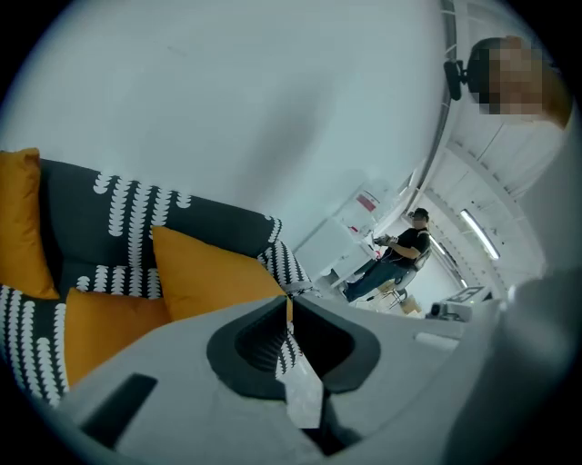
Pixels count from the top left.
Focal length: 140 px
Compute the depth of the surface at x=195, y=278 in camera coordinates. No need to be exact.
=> 29 centimetres.
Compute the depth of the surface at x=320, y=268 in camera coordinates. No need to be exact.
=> 108 centimetres.
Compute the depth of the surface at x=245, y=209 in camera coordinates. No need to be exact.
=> 61 centimetres.
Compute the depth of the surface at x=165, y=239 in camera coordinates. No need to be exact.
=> 31 centimetres.
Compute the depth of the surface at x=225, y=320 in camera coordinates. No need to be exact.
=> 6 centimetres.
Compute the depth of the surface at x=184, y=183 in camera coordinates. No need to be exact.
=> 38 centimetres.
